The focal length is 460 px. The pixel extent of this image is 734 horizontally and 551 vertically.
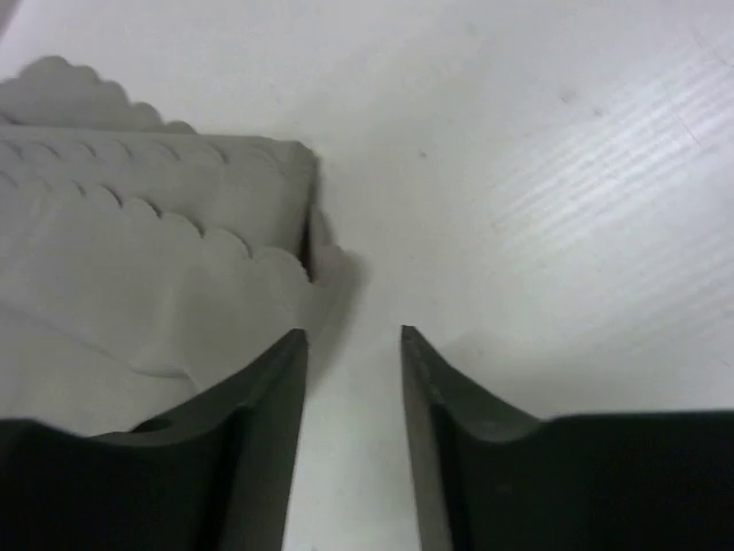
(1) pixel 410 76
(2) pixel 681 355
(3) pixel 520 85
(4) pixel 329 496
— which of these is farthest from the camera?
(4) pixel 329 496

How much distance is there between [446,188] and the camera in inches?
7.39

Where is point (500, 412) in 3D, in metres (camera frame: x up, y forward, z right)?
(-0.023, 0.078, 0.023)

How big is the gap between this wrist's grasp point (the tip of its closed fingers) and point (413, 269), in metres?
0.06

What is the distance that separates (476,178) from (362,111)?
62mm

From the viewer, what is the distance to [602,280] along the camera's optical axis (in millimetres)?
162

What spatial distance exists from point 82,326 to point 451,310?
0.591 feet

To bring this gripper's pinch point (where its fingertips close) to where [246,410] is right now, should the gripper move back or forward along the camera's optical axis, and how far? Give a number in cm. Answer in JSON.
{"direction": "back", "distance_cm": 6.7}

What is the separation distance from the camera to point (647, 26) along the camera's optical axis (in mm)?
153

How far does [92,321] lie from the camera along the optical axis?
0.22 m

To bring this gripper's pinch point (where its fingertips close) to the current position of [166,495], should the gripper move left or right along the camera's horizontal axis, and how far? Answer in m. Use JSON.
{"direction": "left", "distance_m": 0.018}

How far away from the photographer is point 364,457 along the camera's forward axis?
0.21 m

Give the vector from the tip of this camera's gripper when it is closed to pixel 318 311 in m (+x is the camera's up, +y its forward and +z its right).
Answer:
(0.006, 0.034, -0.015)

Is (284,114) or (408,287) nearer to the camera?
(408,287)

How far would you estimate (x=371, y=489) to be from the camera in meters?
0.21

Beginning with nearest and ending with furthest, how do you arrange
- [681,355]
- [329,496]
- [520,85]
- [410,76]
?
1. [681,355]
2. [520,85]
3. [410,76]
4. [329,496]

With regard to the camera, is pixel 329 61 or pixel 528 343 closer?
pixel 528 343

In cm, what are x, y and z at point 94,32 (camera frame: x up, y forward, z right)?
(16.2, 29.5, -18.1)

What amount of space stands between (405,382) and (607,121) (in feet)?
0.39

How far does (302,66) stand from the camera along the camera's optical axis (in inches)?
8.63

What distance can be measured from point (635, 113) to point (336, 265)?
0.13m

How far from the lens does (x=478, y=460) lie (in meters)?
0.04

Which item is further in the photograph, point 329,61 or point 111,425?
point 111,425

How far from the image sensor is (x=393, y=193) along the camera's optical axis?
0.652 feet

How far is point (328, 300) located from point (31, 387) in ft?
0.66

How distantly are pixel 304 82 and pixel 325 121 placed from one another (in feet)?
0.08

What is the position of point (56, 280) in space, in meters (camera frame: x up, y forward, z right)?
(-0.001, 0.229, -0.160)
